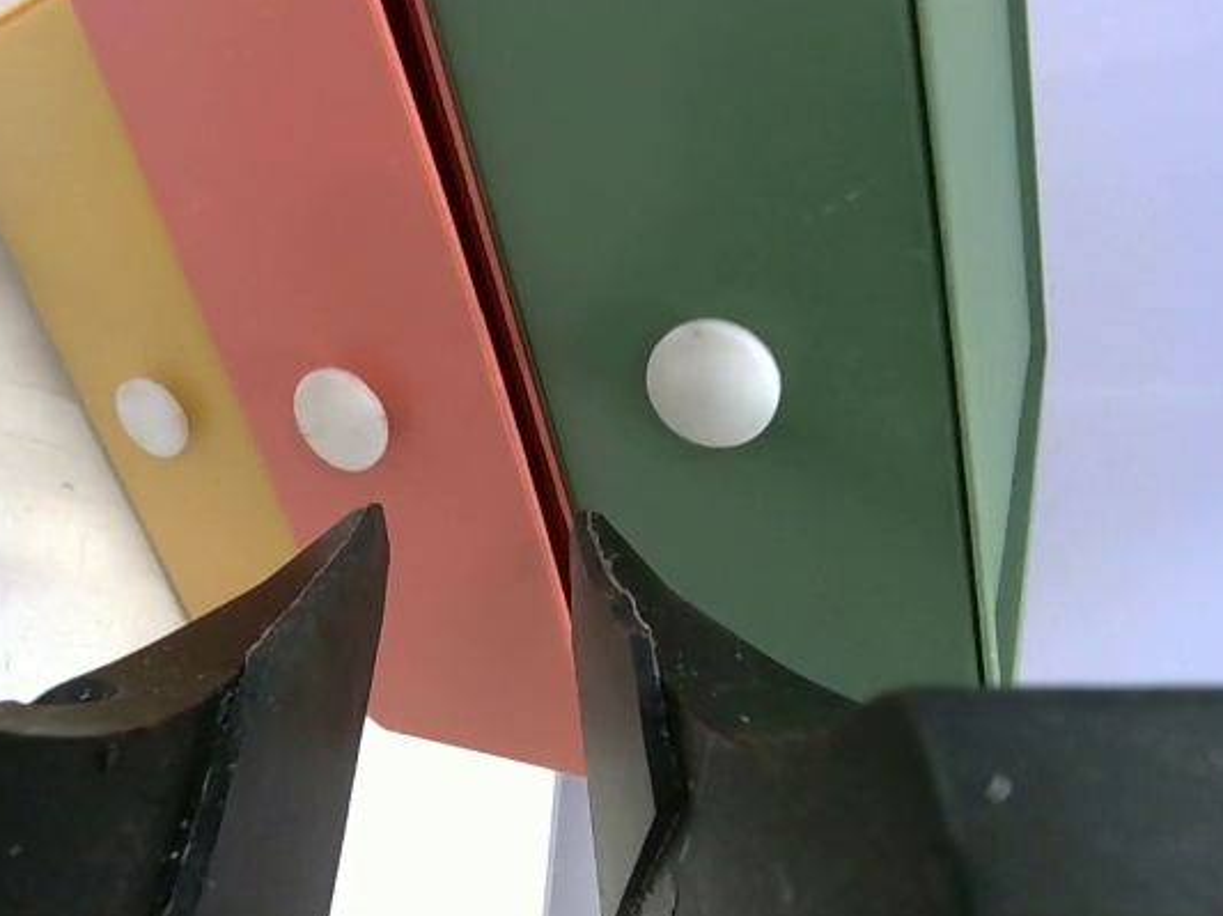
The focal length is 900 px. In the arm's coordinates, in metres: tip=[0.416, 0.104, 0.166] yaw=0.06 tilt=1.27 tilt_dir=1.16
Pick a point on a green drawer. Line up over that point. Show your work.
Green drawer: at (694, 79)
Going straight down, the gripper lands at: (15, 534)
Error right in the picture ≈ -0.014 m, ignoring height (the point only appears right of the landing spot because of the viewpoint)
Error up in the picture ≈ 0.060 m
Picture right, in the arm's axes = (cos(yaw), sin(yaw)) = (cos(0.06), sin(0.06)) = (0.998, 0.060)
Picture up, in the arm's axes = (-sin(yaw), cos(yaw)) = (-0.060, 0.998)
Move = error right × picture right + error up × picture up = -0.014 × (0.998, 0.060) + 0.060 × (-0.060, 0.998) = (-0.018, 0.059) m
Goal = tip + move = (0.416, 0.104) + (-0.018, 0.059) = (0.398, 0.163) m
Distance to move = √((-0.018)² + 0.059²) = 0.062 m
Lined up before the move (within 0.02 m)? 0.062 ≥ 0.02, so no
